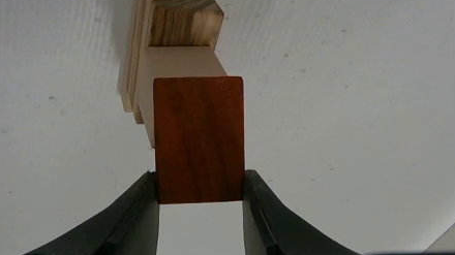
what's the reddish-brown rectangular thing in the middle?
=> A wooden-looking block
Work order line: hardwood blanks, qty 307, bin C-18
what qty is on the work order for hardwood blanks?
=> The work order lists a quantity of 307.
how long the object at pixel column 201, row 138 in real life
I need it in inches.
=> About 1.6 inches, I think.
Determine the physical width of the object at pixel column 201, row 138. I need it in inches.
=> roughly 1.2 inches
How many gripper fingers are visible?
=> Two gripper fingers are visible.
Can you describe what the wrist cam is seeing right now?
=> A dark two-fingered gripper is holding a reddish-brown rectangular block near the middle of the view. Behind it are some lighter wooden pieces, on or over a pale surface with small dark specks.
